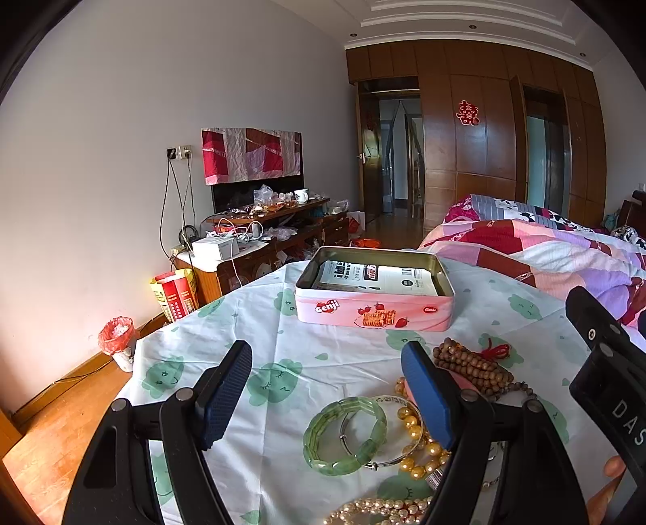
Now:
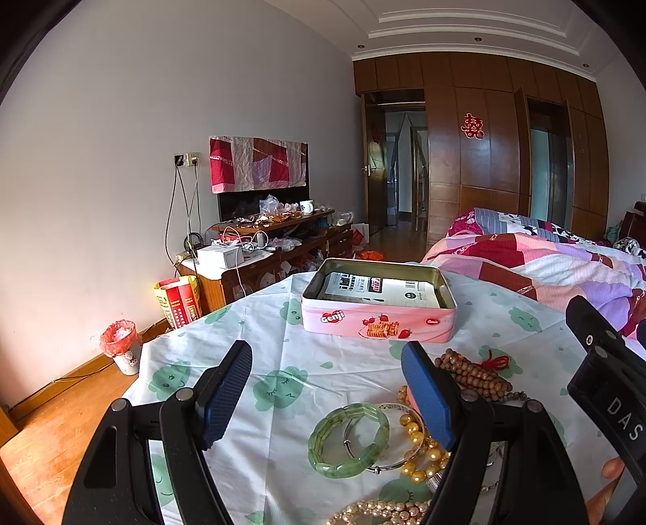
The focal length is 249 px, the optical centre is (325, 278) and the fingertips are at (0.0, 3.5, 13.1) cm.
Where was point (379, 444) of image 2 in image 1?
[376, 440]
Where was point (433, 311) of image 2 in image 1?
[430, 299]
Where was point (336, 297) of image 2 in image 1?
[331, 286]
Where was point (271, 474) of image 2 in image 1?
[266, 472]
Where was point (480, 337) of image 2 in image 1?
[479, 325]
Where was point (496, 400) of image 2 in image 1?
[497, 391]
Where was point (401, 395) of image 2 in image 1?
[399, 387]
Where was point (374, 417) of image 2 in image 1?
[371, 411]
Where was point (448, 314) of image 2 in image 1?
[446, 302]
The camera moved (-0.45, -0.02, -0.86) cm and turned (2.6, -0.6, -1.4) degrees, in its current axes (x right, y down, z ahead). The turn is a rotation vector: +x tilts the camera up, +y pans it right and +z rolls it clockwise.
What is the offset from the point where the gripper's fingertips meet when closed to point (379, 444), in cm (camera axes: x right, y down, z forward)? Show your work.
In image 1: (376, 440)
Lens distortion: too large to triangulate
Depth by eye ≈ 14.0 cm
Right of the camera ≈ 3.7 cm
Down from the camera ≈ 11.4 cm
Offset = (right, down, depth) - fingertips = (3.7, 11.4, 14.0) - (0.0, 3.5, 13.1) = (3.7, 7.9, 0.9) cm
Between the fingers? no
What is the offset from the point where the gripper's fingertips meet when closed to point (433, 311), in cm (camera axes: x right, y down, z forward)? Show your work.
In image 1: (430, 299)
Lens distortion: small
Without the rotation = (430, 299) rotated by (-2.6, 0.6, 1.4) degrees = (433, 313)
Shift in y = 313 - 311 = 2 px, too small to triangulate
Depth by eye ≈ 26.9 cm
Right of the camera ≈ 12.5 cm
Down from the camera ≈ 3.8 cm
Offset = (right, down, depth) - fingertips = (12.5, 3.8, 26.9) - (0.0, 3.5, 13.1) = (12.5, 0.3, 13.8) cm
Between the fingers? no
